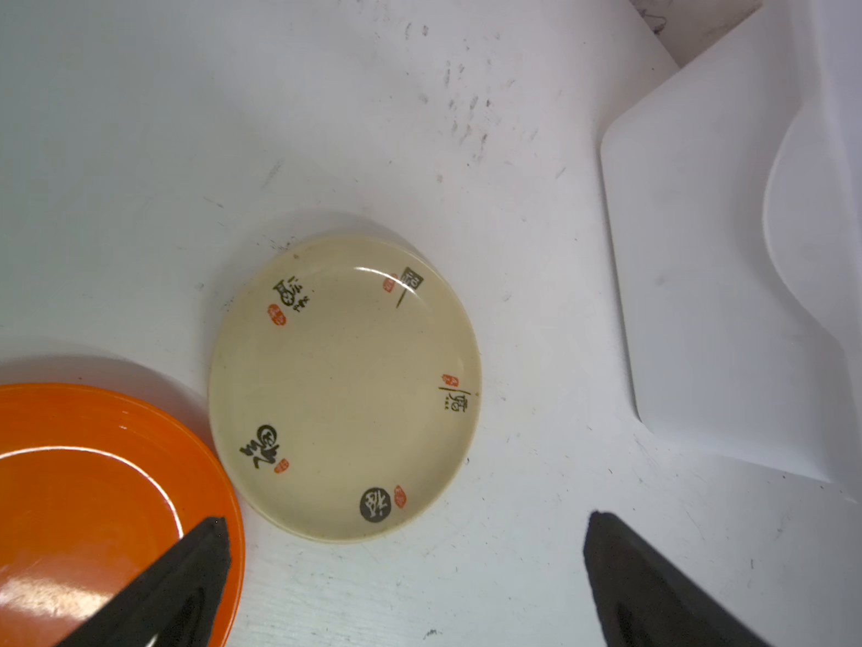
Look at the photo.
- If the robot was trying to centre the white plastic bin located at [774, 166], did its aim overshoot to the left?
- Yes
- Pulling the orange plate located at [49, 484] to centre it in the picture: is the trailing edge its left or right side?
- Left
